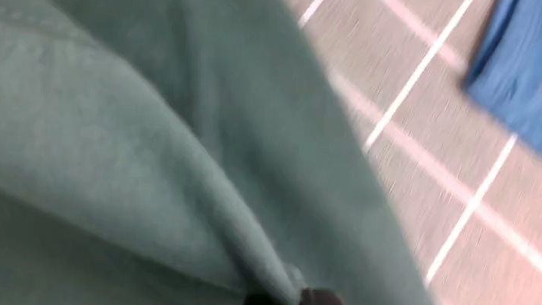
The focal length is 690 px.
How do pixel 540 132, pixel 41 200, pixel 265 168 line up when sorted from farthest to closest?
pixel 540 132 → pixel 265 168 → pixel 41 200

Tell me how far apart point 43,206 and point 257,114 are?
80 millimetres

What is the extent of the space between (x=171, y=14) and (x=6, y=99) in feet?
0.230

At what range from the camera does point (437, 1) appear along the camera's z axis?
0.903ft

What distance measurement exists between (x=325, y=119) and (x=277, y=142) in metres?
0.022

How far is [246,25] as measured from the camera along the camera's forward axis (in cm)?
24.9

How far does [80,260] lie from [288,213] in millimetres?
72

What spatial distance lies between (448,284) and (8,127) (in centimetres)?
16.3

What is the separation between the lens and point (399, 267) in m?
0.251

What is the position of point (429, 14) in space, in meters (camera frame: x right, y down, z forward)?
(0.062, -0.054, 0.273)

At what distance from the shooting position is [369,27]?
0.869ft

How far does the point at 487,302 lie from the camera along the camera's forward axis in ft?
0.859

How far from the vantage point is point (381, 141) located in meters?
0.258

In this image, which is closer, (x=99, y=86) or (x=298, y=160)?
(x=99, y=86)

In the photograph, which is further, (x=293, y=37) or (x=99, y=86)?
(x=293, y=37)

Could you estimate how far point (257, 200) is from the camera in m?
0.242

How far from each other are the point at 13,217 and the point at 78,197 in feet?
0.082

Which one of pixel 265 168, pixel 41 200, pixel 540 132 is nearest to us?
pixel 41 200

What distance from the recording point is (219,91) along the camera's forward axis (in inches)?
9.44

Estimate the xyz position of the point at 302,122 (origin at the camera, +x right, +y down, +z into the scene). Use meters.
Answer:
(0.011, -0.011, 0.248)

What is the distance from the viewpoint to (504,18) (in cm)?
27.9

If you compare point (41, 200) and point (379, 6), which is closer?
point (41, 200)

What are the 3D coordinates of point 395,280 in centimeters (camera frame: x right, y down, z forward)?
(4.5, 4.6, 24.9)
